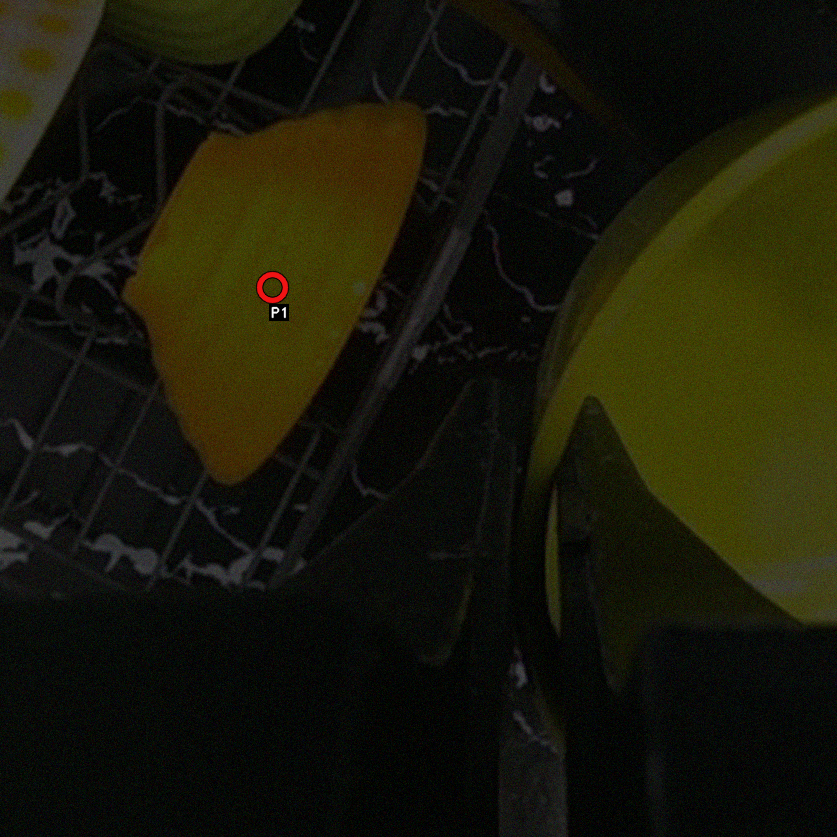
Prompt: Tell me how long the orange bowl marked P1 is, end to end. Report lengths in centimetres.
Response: 10.1 centimeters

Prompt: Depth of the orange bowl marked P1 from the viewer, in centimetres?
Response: 30.3 centimeters

